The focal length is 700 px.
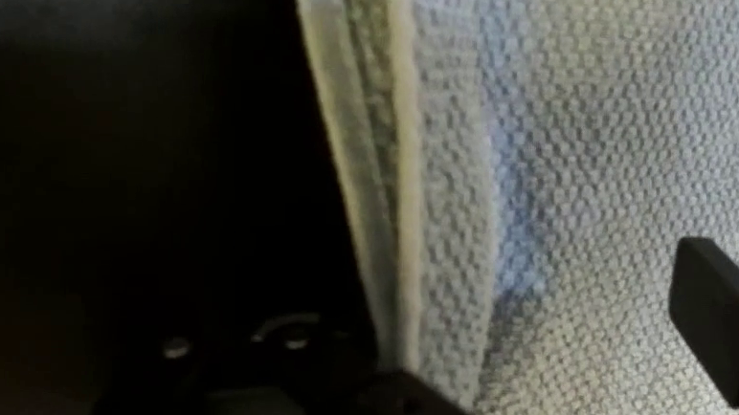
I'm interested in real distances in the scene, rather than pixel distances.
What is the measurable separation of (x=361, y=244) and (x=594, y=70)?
0.074 meters

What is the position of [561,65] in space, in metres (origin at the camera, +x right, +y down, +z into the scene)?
(0.042, -0.031, 0.152)

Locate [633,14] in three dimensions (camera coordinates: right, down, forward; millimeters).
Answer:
(62, -45, 162)

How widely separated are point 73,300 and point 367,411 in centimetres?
5.3

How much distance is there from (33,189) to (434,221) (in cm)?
6.5

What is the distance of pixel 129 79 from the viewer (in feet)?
0.378

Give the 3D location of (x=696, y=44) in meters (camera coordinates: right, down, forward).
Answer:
(0.086, -0.043, 0.180)

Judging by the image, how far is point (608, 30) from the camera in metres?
0.158

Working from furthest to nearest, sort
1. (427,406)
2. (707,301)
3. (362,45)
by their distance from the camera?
(707,301)
(362,45)
(427,406)

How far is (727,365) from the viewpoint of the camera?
131mm

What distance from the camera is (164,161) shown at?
12.3 centimetres

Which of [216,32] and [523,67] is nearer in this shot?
[216,32]

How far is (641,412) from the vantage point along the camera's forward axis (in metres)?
0.205

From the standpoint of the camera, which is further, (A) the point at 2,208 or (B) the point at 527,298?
(B) the point at 527,298

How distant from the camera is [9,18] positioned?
103 mm

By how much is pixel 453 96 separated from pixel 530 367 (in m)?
0.078

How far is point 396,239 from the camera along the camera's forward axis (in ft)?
0.410

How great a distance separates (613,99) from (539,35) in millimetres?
31

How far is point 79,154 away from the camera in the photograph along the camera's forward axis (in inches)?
4.47

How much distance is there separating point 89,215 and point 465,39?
7.3 cm

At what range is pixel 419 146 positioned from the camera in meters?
0.122

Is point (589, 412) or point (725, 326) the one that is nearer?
point (725, 326)

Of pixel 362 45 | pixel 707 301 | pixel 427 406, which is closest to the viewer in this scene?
pixel 427 406
